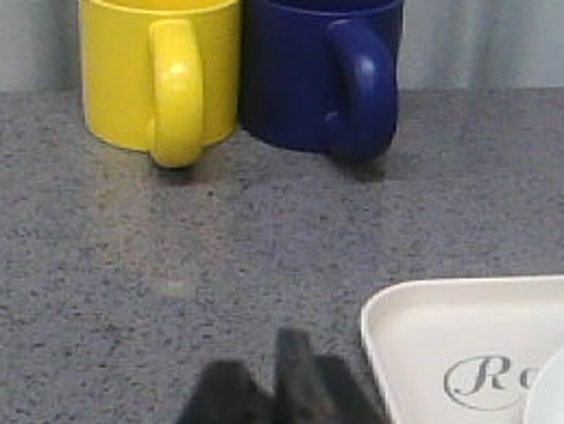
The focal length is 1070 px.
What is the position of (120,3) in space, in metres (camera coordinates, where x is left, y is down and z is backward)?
(0.092, -0.119, -0.603)

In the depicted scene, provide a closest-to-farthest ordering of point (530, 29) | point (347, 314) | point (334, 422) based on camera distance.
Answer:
point (334, 422) < point (347, 314) < point (530, 29)

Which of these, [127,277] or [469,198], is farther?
[469,198]

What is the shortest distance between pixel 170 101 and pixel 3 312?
0.451 ft

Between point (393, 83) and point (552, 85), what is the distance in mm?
199

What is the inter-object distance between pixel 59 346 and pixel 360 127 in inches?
7.93

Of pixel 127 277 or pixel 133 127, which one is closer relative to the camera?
pixel 127 277

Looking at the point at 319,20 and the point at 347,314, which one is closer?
the point at 347,314

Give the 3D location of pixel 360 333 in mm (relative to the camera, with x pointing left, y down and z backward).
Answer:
(-32, 50, -439)

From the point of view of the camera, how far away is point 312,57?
55.9 centimetres

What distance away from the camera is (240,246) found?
0.50 meters

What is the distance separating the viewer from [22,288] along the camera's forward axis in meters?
0.46

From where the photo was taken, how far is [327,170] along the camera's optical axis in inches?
22.47

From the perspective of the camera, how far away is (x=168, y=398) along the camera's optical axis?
0.40 metres

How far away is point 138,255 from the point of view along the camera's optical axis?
48.4 cm

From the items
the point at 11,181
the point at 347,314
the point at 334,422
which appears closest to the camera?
the point at 334,422

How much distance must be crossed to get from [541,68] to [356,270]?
274 millimetres

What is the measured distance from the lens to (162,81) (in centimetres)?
52.0

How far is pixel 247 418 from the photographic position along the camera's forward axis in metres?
0.10

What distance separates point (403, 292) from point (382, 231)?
2.76 inches

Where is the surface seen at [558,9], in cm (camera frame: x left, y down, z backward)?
(-17.3, -12.7, -67.1)

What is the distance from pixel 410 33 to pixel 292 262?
0.23m

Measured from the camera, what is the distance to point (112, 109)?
57.5 cm
